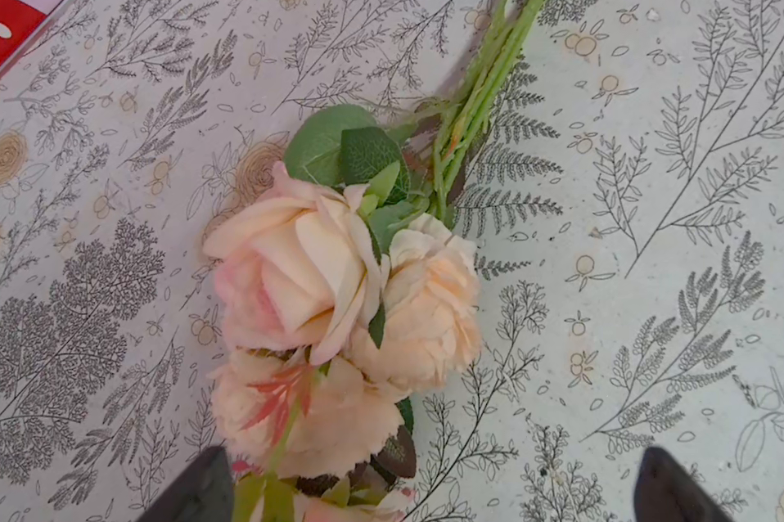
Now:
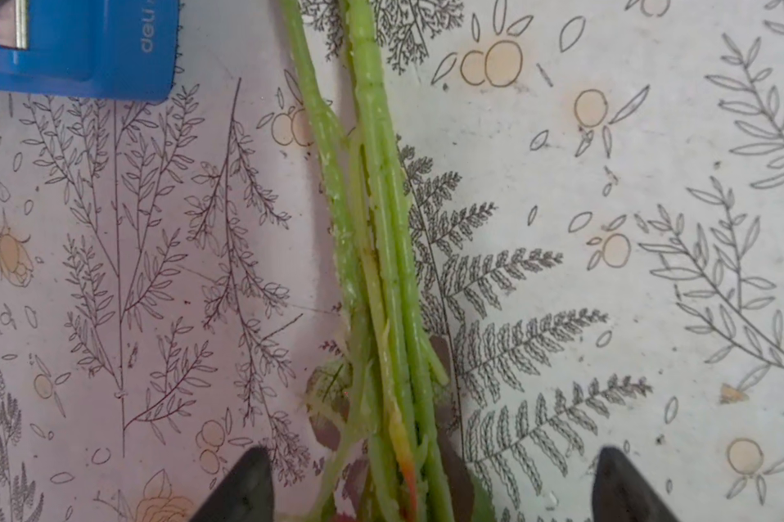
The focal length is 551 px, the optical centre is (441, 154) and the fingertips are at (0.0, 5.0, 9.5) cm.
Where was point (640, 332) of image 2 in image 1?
[572, 185]
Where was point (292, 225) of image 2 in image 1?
[446, 57]
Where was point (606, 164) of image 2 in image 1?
[602, 108]
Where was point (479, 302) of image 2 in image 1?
[509, 135]
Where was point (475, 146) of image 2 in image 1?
[551, 71]
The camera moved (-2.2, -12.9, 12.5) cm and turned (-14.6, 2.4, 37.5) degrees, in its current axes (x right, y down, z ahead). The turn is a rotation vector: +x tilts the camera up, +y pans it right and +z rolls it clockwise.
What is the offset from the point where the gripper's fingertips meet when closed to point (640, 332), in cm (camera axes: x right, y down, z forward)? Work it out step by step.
In image 1: (572, 185)
Lens distortion: small
With the camera's turn undone = (572, 185) rotated by (14.6, -2.4, -37.5) degrees = (500, -29)
Disparity in y = -29 - 332 = -361 px
Pixels from centre = -29 - 154 = -183 px
Depth = (focal length · move down - pixels from centre · move ahead) / disparity = (551 · (-12.9) - (-183) · 12.5) / (-361) = (-7107.9 - (-2287.5)) / (-361) = -4820.4 / (-361) = 13.4 cm
Right of the camera ≈ 4.9 cm
Down from the camera ≈ 4.1 cm
Offset = (right, down, depth) - fingertips = (4.9, 4.1, 13.4) - (0.0, 5.0, 9.5) = (4.9, -0.9, 3.9) cm
Would the fingertips close on that exact spot? no
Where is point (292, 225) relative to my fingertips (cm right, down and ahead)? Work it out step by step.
In image 1: (446, 57)
Lens distortion: small
With the camera's turn undone = (446, 57) rotated by (14.6, -2.4, -37.5) degrees = (312, -61)
Disparity in y = -61 - 225 = -286 px
Pixels from centre = -61 - 154 = -215 px
Depth = (focal length · move down - pixels from centre · move ahead) / disparity = (551 · (-12.9) - (-215) · 12.5) / (-286) = (-7107.9 - (-2687.5)) / (-286) = -4420.4 / (-286) = 15.5 cm
Right of the camera = (x - centre x) · depth / focal length = (292 - 441) · 15.5 / 551 = -4.2 cm
Down from the camera = (y - centre y) · depth / focal length = (225 - 154) · 15.5 / 551 = 2.0 cm
Offset = (right, down, depth) - fingertips = (-4.2, 2.0, 15.5) - (0.0, 5.0, 9.5) = (-4.2, -3.0, 6.0) cm
Would the fingertips close on that exact spot? no
